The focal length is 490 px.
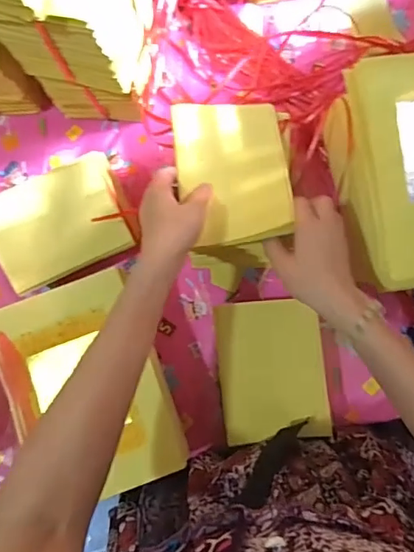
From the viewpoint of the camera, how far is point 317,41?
69.3 cm

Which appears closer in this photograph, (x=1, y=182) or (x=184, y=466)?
(x=184, y=466)

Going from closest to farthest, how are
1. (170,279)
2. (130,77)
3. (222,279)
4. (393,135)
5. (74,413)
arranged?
(74,413)
(170,279)
(393,135)
(130,77)
(222,279)

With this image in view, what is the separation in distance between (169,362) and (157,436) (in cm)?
13.5

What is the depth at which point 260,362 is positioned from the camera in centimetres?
57.3

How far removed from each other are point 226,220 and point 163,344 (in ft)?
0.700

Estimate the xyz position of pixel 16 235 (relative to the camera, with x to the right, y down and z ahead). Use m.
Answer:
(-0.226, -0.048, 0.583)

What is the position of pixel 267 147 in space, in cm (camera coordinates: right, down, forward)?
(6.7, -14.2, 53.3)

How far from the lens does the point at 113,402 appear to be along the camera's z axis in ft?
1.239

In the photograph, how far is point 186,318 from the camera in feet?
2.142

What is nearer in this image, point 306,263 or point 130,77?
point 306,263

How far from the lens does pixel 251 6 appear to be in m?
0.709

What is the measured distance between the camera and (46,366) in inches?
21.28

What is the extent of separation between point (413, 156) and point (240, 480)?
0.366 meters

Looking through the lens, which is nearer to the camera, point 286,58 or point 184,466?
point 184,466

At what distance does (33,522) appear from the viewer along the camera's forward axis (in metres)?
0.313

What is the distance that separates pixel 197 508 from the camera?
0.450 meters

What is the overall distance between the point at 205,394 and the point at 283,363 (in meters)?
0.130

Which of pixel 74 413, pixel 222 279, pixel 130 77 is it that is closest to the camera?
pixel 74 413

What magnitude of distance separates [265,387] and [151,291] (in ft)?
0.727

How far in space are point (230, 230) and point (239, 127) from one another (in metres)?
0.122

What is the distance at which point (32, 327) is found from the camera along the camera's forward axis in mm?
551

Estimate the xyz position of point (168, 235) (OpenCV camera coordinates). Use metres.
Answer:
(-0.035, -0.038, 0.449)
